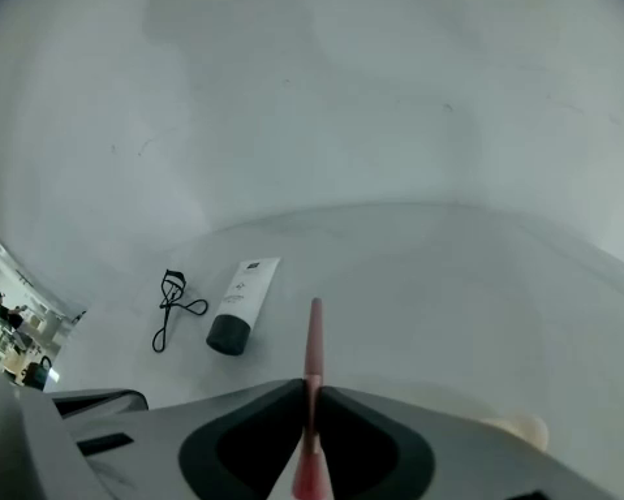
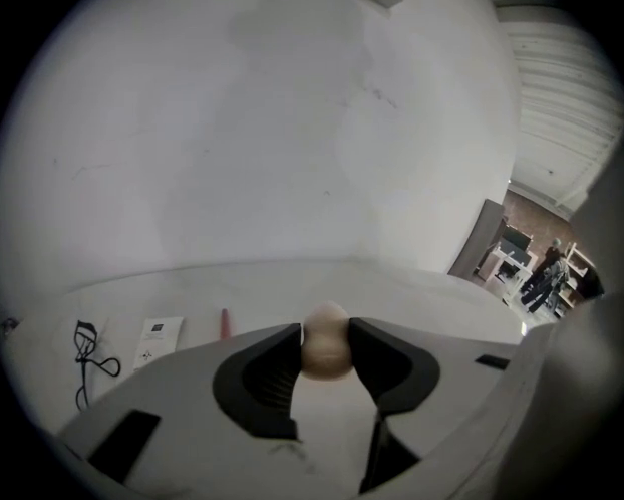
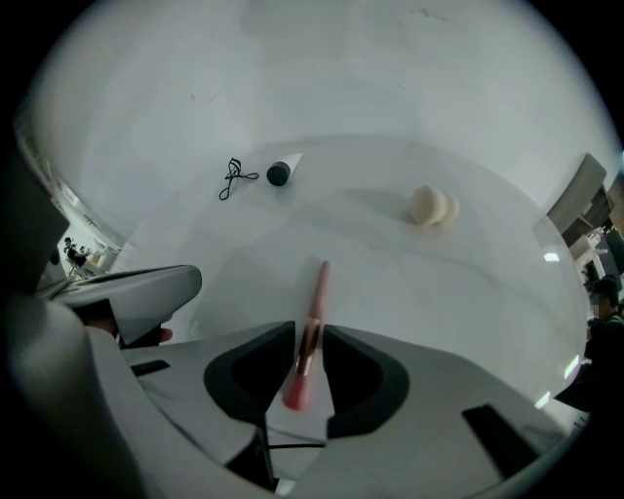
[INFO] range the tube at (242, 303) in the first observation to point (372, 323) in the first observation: 11.1 centimeters.
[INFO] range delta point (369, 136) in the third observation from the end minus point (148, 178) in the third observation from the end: -5.8 centimeters.
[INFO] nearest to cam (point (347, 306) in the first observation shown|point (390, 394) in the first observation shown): Point (390, 394) in the first observation shown.
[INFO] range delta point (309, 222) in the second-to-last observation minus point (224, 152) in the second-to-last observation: 9.4 centimeters.
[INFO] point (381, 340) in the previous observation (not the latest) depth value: 6.7 centimeters.
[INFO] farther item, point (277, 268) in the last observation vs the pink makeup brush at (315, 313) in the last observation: Point (277, 268) in the last observation.
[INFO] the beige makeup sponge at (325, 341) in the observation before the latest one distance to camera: 9.5 centimeters.
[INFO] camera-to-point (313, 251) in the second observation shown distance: 28.6 centimeters.
